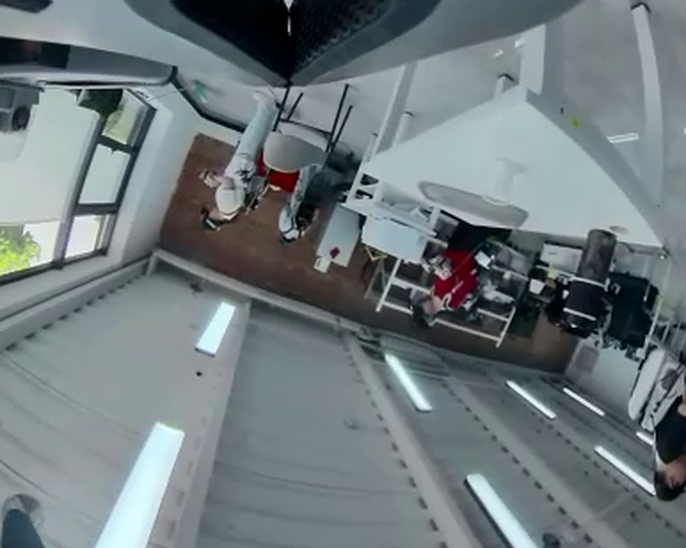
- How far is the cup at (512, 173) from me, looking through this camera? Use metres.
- 0.50m.
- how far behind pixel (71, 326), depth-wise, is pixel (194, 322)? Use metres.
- 1.37m.
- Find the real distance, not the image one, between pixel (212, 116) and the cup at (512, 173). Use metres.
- 4.72m.
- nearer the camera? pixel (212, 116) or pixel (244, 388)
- Pixel (244, 388).
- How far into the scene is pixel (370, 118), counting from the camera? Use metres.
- 2.17m.
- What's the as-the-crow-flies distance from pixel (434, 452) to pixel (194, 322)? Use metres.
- 3.38m.
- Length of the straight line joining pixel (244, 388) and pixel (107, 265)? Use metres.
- 2.40m.
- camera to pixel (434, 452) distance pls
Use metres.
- 2.99m.
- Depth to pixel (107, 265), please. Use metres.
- 2.74m.
